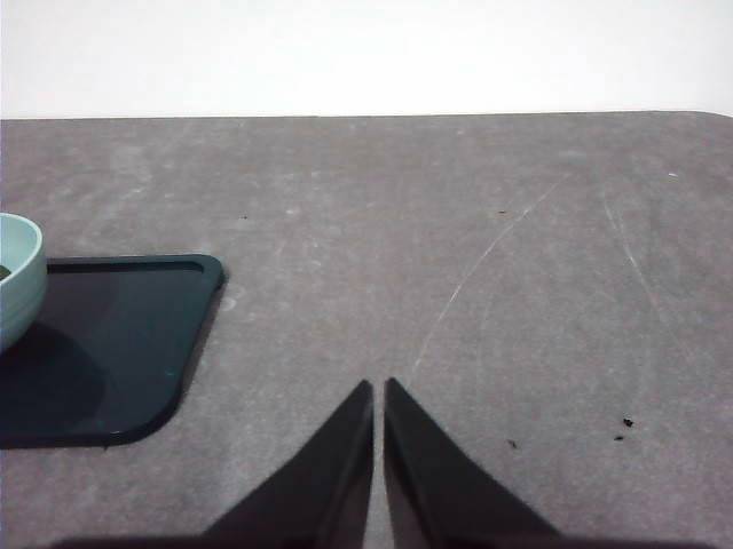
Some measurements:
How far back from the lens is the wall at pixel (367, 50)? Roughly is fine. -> About 63 cm
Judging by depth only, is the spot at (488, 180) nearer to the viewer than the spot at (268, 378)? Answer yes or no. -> No
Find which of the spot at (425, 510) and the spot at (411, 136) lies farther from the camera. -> The spot at (411, 136)
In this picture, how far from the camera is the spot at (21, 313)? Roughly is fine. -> About 27 cm
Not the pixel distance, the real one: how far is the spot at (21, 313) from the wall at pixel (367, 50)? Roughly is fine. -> About 50 cm
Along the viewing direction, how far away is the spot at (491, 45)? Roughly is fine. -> About 63 cm
